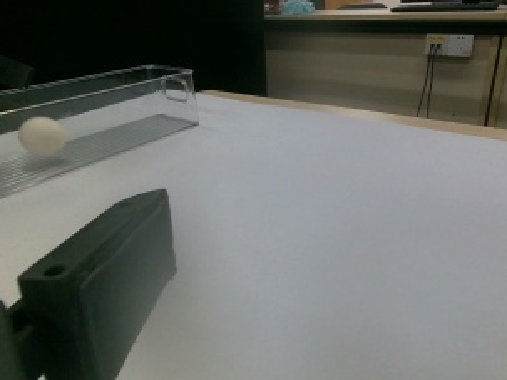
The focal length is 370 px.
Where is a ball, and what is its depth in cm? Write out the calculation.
Position in the image: (40, 134)
Opposite edges: (42, 116), (42, 156)
Size in pixels = 156 - 116 = 40 px
Actual size ≈ 3.9 cm
Distance from the camera = focal length · actual size / size in pixels = 370 · 3.9 / 40 = 36.1 cm
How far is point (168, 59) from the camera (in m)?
1.102
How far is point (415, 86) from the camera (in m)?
1.531
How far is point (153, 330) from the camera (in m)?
0.191
